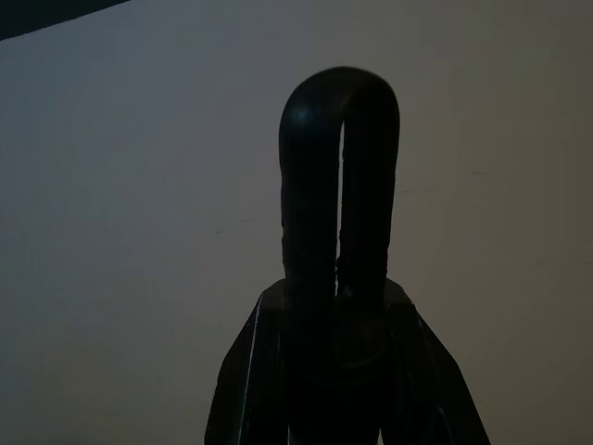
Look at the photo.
- In three-dimensional space, how far apart are the surface at x=480, y=324 and the surface at x=84, y=286, in cm?
- ~38.2 centimetres.
- Of the surface at x=523, y=20 and the surface at x=147, y=308, which is a longer way from the camera?
- The surface at x=147, y=308.
- Estimate depth: the surface at x=480, y=324. I need it in cm.
- ~34.1 centimetres.
- I want to know how far the surface at x=84, y=286 is from the camera. I need it in cm.
- ~37.2 centimetres.
- What distance is the surface at x=196, y=316 from the camera at, in cm?
- ~36.8 centimetres.
- camera to the surface at x=471, y=310 distance pls
I need it in cm.
- ~33.8 centimetres.
- If I drew a straight line from the surface at x=196, y=316 to the surface at x=147, y=308, how long would it be, in cm?
- ~5.1 centimetres.
- The surface at x=148, y=149 — depth, in cm?
- ~32.5 centimetres.
